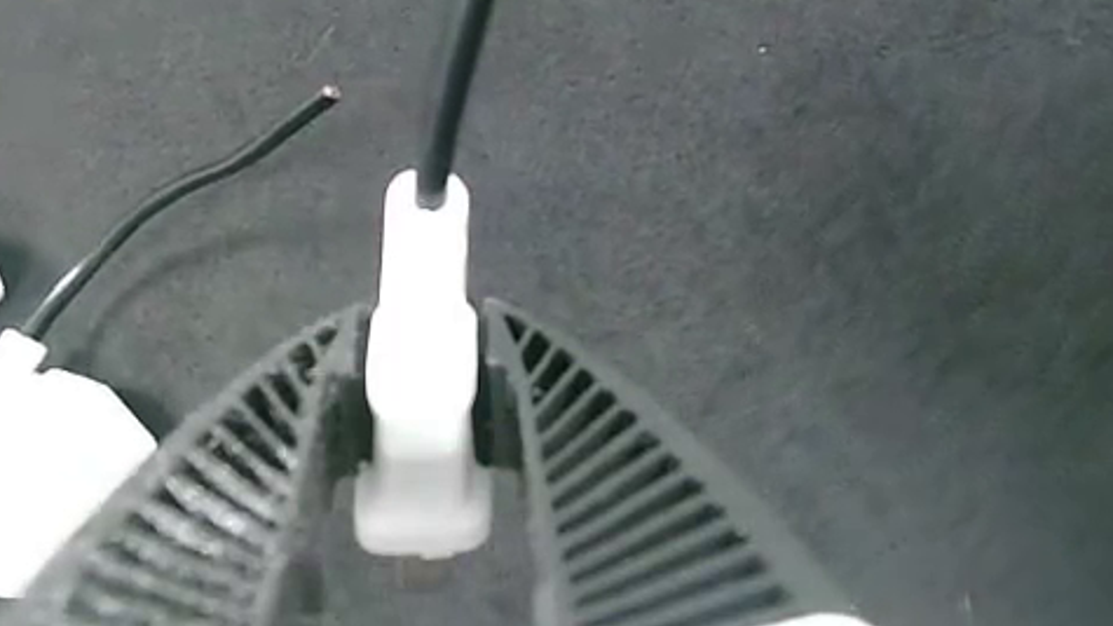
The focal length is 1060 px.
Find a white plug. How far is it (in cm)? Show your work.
Pixel: (422, 488)
Endpoints: (422, 209), (422, 556)
Size in pixels = 556 - 209 = 347 px
Real size ≈ 4.2 cm
Distance = focal length × real size / size in pixels = 1060 × 4.2 / 347 = 12.8 cm
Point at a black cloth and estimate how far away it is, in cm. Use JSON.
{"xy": [870, 101], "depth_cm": 22.3}
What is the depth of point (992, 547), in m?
0.18
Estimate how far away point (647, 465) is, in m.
0.10
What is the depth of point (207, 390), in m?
0.26
